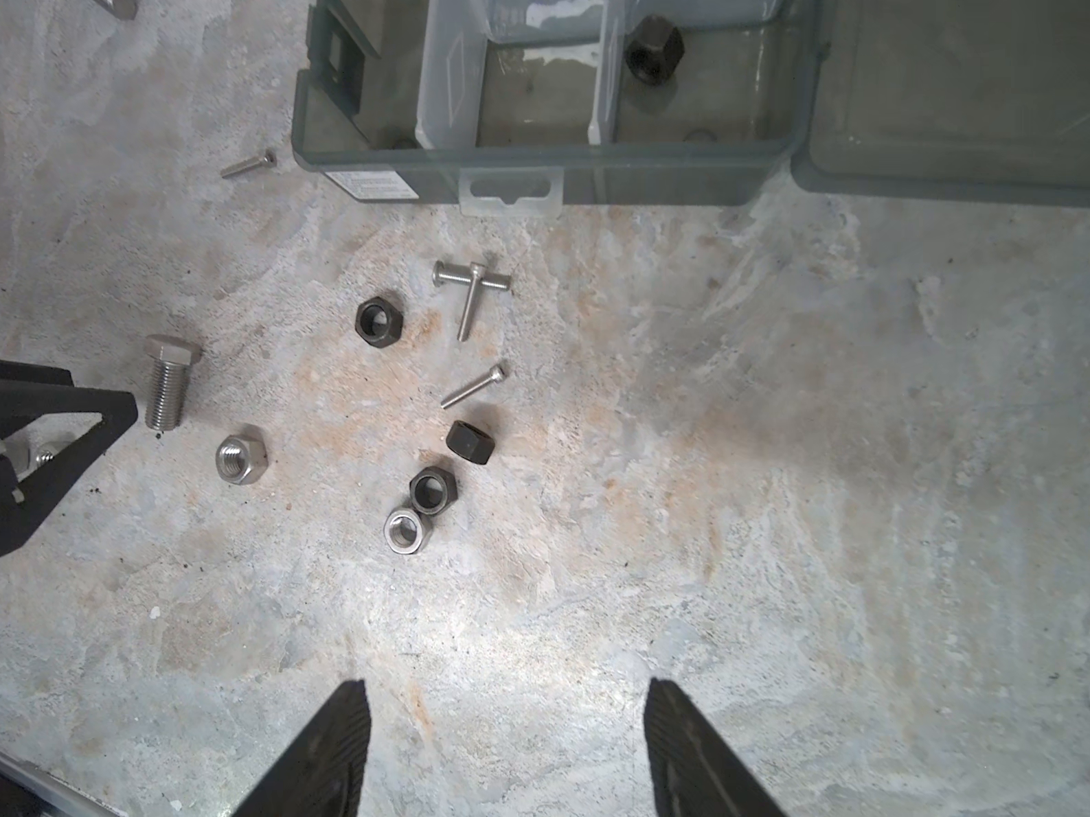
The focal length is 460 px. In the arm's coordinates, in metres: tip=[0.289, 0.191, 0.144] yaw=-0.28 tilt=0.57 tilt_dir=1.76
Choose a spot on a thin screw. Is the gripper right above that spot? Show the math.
Thin screw: at (493, 375)
Going straight down, the gripper lands at: (576, 562)
Gap right in the image ≈ -0.038 m
Gap up in the image ≈ 0.084 m
Image right, in the arm's axes = (cos(yaw), sin(yaw)) = (cos(-0.28), sin(-0.28)) = (0.961, -0.276)
Image up, in the arm's axes = (-sin(yaw), cos(yaw)) = (0.276, 0.961)
Move = gap right × image right + gap up × image up = -0.038 × (0.961, -0.276) + 0.084 × (0.276, 0.961) = (-0.013, 0.091) m
Target = tip + move = (0.289, 0.191) + (-0.013, 0.091) = (0.276, 0.282) m
Length of the move = √((-0.013)² + 0.091²) = 0.092 m
Lined up (within 0.02 m)? 0.092 ≥ 0.02, so no
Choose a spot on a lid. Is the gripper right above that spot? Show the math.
Lid: at (1019, 101)
Going straight down, the gripper lands at: (576, 562)
Gap right in the image ≈ 0.166 m
Gap up in the image ≈ 0.172 m
Image right, in the arm's axes = (cos(yaw), sin(yaw)) = (cos(-0.28), sin(-0.28)) = (0.961, -0.276)
Image up, in the arm's axes = (-sin(yaw), cos(yaw)) = (0.276, 0.961)
Move = gap right × image right + gap up × image up = 0.166 × (0.961, -0.276) + 0.172 × (0.276, 0.961) = (0.207, 0.119) m
Target = tip + move = (0.289, 0.191) + (0.207, 0.119) = (0.496, 0.310) m
Length of the move = √(0.207² + 0.119²) = 0.239 m
Lined up (within 0.02 m)? 0.239 ≥ 0.02, so no
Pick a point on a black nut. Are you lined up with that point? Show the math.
Black nut: at (653, 53)
Going straight down, the gripper lands at: (576, 562)
Gap right in the image ≈ 0.036 m
Gap up in the image ≈ 0.200 m
Image right, in the arm's axes = (cos(yaw), sin(yaw)) = (cos(-0.28), sin(-0.28)) = (0.961, -0.276)
Image up, in the arm's axes = (-sin(yaw), cos(yaw)) = (0.276, 0.961)
Move = gap right × image right + gap up × image up = 0.036 × (0.961, -0.276) + 0.200 × (0.276, 0.961) = (0.090, 0.182) m
Target = tip + move = (0.289, 0.191) + (0.090, 0.182) = (0.379, 0.373) m
Length of the move = √(0.090² + 0.182²) = 0.203 m
Lined up (within 0.02 m)? 0.203 ≥ 0.02, so no
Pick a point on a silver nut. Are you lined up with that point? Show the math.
Silver nut: at (241, 453)
Going straight down, the gripper lands at: (576, 562)
Gap right in the image ≈ -0.188 m
Gap up in the image ≈ 0.049 m
Image right, in the arm's axes = (cos(yaw), sin(yaw)) = (cos(-0.28), sin(-0.28)) = (0.961, -0.276)
Image up, in the arm's axes = (-sin(yaw), cos(yaw)) = (0.276, 0.961)
Move = gap right × image right + gap up × image up = -0.188 × (0.961, -0.276) + 0.049 × (0.276, 0.961) = (-0.167, 0.099) m
Target = tip + move = (0.289, 0.191) + (-0.167, 0.099) = (0.122, 0.290) m
Length of the move = √((-0.167)² + 0.099²) = 0.194 m
Lined up (within 0.02 m)? 0.194 ≥ 0.02, so no
